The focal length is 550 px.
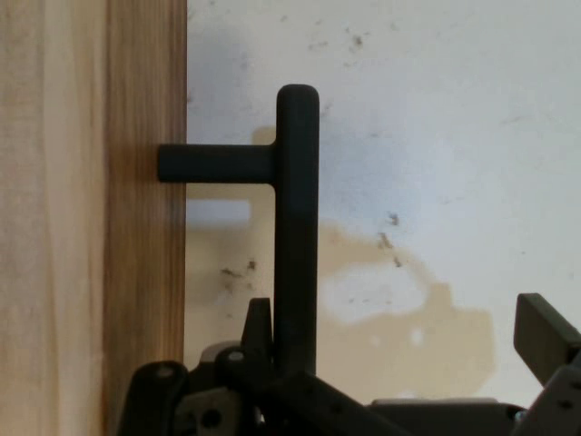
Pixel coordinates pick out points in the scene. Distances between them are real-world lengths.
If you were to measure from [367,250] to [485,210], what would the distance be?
0.190 feet

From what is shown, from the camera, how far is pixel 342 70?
0.850ft

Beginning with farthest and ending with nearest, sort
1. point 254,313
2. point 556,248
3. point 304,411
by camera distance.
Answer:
1. point 556,248
2. point 254,313
3. point 304,411

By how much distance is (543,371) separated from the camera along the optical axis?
155 mm

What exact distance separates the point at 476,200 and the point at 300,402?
0.591ft

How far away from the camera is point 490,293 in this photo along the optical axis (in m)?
0.258

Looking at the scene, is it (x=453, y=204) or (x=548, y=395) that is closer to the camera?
(x=548, y=395)

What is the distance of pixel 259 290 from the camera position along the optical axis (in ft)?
0.853

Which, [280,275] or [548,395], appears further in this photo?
[280,275]

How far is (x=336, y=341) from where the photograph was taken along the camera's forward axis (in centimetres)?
25.9

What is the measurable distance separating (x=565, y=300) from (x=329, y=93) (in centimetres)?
14.6

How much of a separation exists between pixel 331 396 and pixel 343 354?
0.158 meters

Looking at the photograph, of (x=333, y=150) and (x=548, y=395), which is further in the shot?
(x=333, y=150)

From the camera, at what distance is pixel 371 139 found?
0.849 ft

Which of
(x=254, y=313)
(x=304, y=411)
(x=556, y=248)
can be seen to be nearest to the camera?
(x=304, y=411)

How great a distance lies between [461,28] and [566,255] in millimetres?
116

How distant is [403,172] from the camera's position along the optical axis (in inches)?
10.17

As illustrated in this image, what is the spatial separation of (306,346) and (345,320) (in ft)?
0.263

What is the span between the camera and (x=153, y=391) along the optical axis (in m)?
0.112

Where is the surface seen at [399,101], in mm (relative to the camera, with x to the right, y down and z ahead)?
(51, -55, 259)

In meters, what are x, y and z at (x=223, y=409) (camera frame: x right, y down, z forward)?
(-0.014, 0.040, 0.116)

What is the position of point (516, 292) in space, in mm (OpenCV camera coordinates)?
(105, 35, 257)

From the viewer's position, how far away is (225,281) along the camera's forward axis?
260 mm
